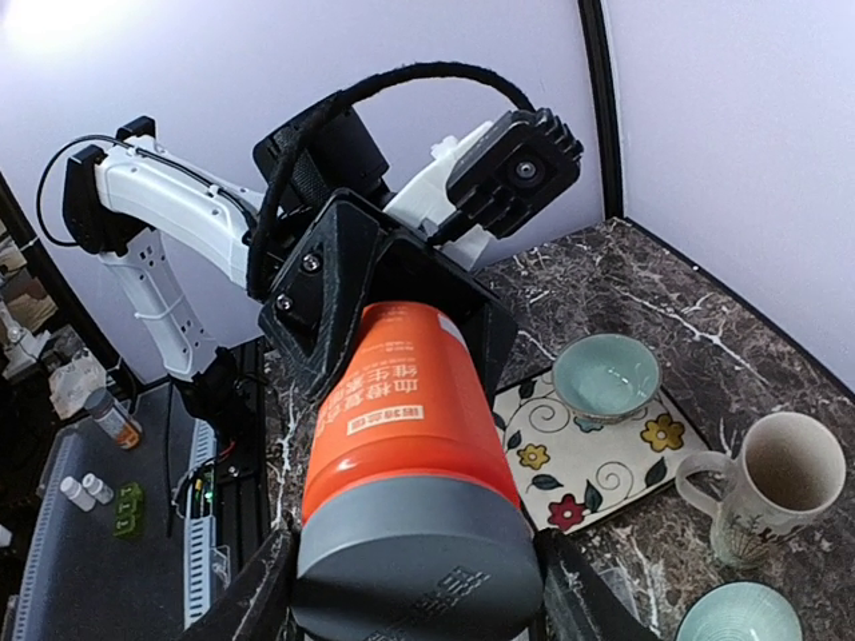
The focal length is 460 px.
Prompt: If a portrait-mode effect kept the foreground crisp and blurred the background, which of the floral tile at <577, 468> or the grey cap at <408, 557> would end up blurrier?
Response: the floral tile

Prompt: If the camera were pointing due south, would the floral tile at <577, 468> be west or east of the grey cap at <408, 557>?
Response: west

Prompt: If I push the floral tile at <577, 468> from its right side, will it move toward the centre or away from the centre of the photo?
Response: toward the centre

